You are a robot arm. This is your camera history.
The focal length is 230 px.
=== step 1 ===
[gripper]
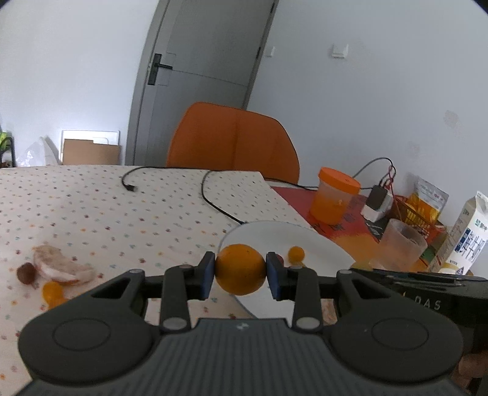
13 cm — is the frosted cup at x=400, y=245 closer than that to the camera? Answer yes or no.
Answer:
No
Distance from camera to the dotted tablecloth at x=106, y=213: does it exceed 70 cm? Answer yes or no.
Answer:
No
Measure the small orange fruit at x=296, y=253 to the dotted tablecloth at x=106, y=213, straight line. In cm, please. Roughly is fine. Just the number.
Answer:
29
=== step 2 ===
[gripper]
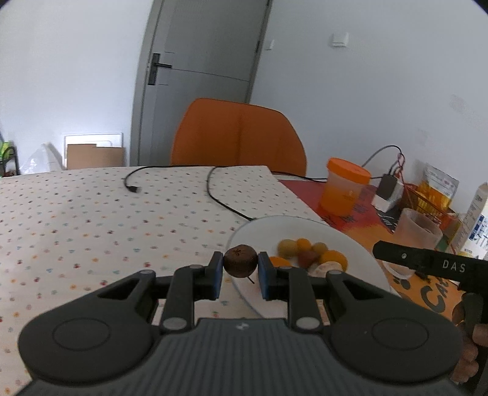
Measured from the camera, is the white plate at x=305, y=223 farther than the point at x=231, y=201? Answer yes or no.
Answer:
No
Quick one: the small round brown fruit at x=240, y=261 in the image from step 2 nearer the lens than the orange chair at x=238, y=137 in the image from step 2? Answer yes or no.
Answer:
Yes
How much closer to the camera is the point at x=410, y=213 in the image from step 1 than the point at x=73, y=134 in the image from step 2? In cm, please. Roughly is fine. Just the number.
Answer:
67
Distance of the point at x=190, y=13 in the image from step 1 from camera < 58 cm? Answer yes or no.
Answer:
No
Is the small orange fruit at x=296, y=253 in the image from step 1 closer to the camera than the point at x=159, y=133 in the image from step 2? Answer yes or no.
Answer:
Yes
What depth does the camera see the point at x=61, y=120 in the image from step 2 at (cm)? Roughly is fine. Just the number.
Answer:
114
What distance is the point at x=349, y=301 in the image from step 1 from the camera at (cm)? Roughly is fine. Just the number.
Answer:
7
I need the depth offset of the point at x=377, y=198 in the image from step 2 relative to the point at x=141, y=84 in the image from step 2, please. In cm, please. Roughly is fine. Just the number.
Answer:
-72
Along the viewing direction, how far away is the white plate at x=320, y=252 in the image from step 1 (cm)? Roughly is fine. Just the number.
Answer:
33
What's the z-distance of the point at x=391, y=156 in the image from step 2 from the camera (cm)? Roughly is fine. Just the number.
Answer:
73
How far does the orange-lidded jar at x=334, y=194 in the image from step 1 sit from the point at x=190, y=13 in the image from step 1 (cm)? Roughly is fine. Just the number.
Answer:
160
